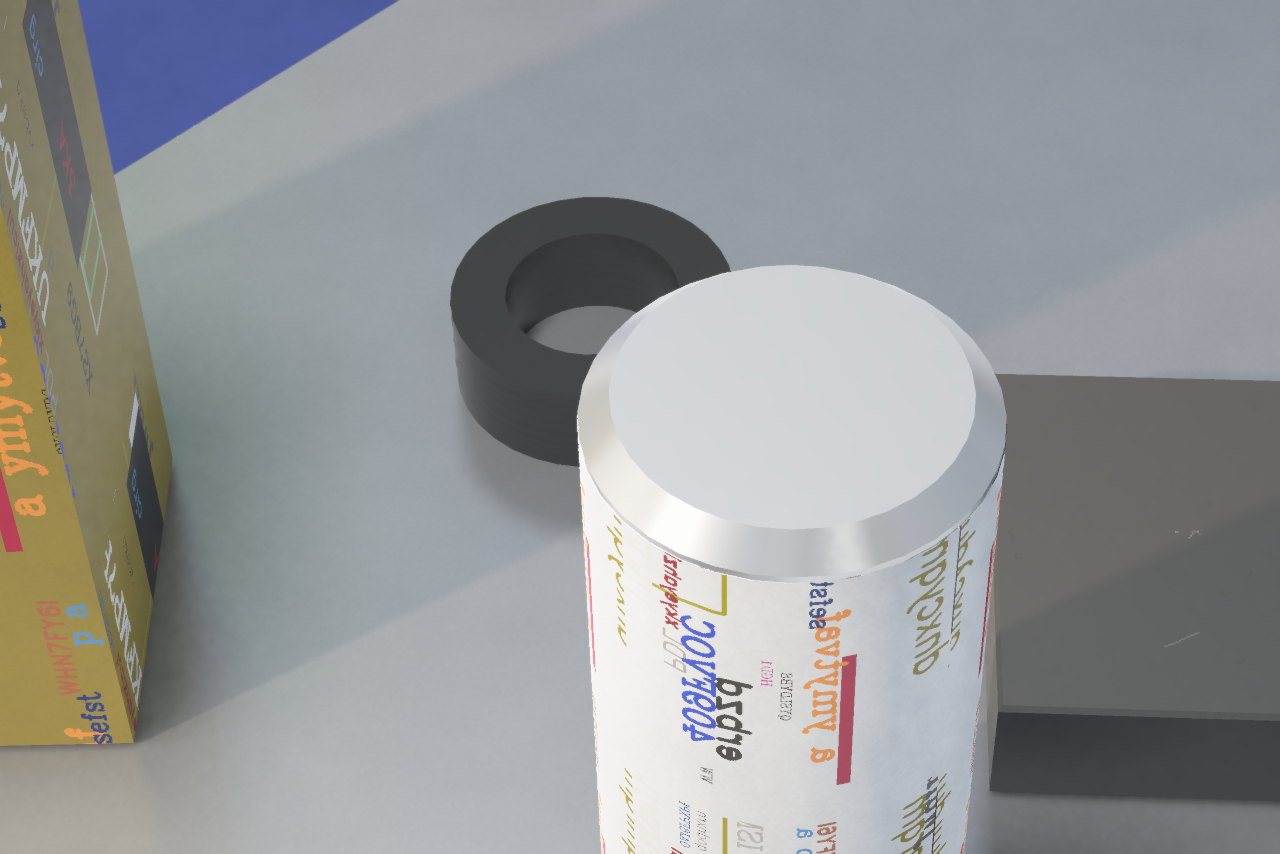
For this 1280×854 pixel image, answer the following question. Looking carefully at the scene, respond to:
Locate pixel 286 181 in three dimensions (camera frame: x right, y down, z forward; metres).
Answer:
(-0.071, -0.050, 0.584)

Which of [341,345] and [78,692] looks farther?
[341,345]

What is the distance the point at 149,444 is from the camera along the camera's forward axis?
1.667ft

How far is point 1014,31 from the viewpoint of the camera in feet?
2.006

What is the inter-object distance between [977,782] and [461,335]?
0.411ft

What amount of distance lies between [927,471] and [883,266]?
22.1 cm

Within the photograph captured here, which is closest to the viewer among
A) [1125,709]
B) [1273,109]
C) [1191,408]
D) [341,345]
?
[1125,709]

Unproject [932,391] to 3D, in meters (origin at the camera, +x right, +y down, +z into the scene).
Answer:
(0.036, -0.004, 0.354)

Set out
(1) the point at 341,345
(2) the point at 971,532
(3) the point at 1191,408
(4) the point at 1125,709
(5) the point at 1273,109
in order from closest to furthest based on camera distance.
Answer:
(2) the point at 971,532 → (4) the point at 1125,709 → (3) the point at 1191,408 → (1) the point at 341,345 → (5) the point at 1273,109

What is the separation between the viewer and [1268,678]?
0.463m

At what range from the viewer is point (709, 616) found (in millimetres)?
348

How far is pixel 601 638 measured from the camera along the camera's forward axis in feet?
1.225

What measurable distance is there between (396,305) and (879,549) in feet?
0.767

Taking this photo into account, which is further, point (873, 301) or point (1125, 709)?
point (1125, 709)

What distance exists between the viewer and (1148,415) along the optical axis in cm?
50.3

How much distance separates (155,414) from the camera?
0.515m

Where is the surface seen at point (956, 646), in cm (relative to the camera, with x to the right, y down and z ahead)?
(4.0, 2.8, 36.4)

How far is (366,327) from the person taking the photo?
555 mm

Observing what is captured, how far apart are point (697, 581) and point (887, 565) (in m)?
0.023

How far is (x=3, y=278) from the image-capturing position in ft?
1.338

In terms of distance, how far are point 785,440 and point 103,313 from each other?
6.32 inches

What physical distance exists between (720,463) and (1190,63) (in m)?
0.288

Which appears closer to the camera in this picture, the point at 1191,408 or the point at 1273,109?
the point at 1191,408
